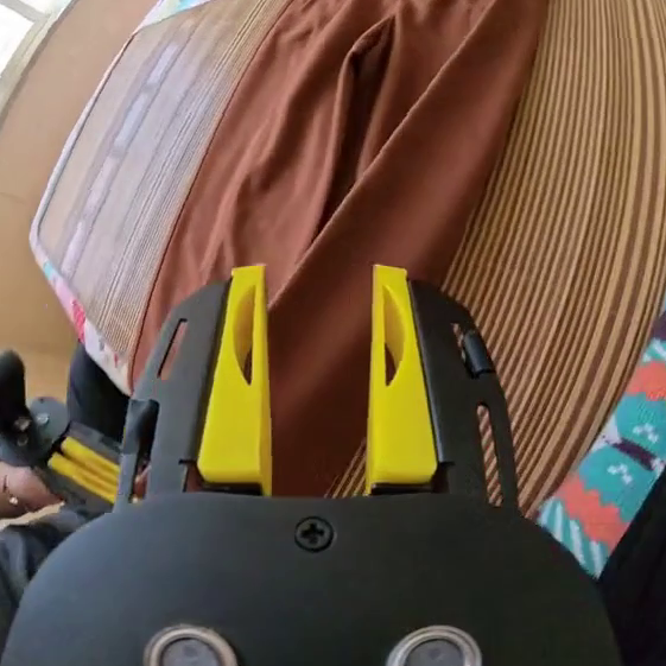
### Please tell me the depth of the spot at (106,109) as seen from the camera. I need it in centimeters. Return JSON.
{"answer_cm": 64.9}

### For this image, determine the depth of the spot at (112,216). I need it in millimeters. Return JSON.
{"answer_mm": 546}

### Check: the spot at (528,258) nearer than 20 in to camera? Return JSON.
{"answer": true}

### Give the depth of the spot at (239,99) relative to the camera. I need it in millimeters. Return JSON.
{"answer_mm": 396}

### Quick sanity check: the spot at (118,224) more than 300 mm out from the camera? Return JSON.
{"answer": true}

